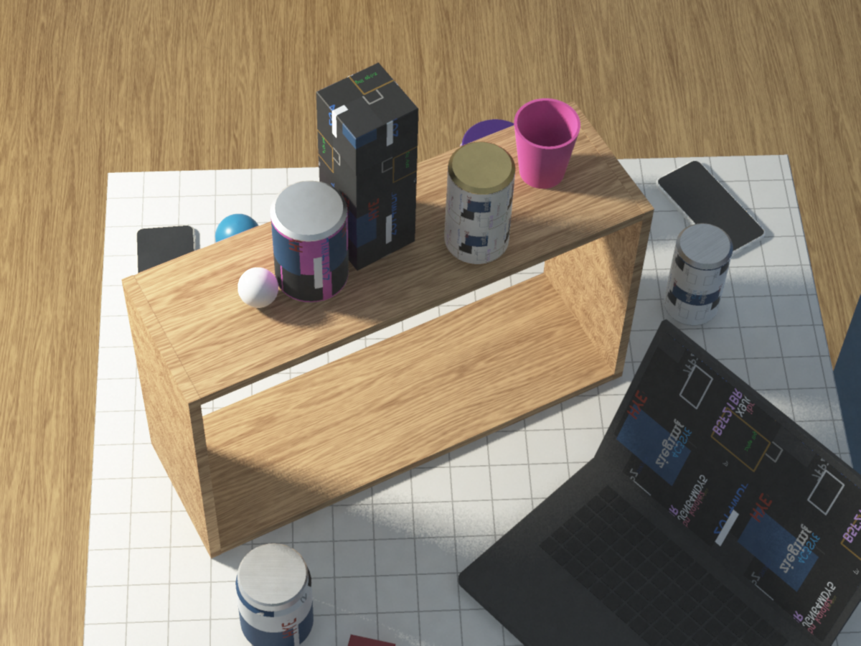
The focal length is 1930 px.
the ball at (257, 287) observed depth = 189 cm
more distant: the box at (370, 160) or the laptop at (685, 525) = The laptop
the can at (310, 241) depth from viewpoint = 184 cm
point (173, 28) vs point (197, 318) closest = Point (197, 318)
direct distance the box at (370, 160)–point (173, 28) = 182 cm
